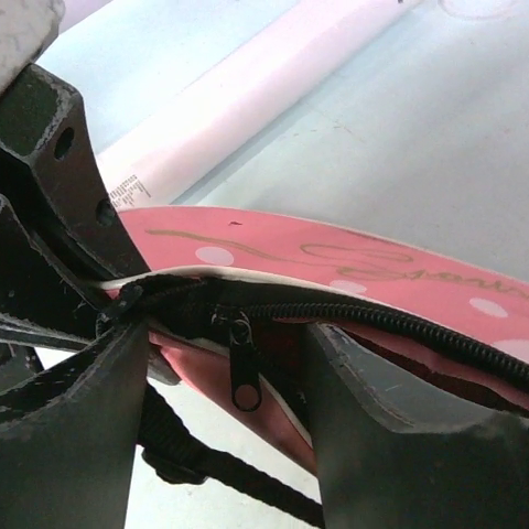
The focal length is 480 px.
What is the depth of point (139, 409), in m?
0.12
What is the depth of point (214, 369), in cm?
14.2
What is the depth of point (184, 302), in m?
0.14
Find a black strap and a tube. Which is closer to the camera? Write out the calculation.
Black strap: pixel (185, 462), depth ≈ 13.3 cm
Tube: pixel (165, 154), depth ≈ 36.7 cm
Depths: 13.3 < 36.7
Answer: black strap
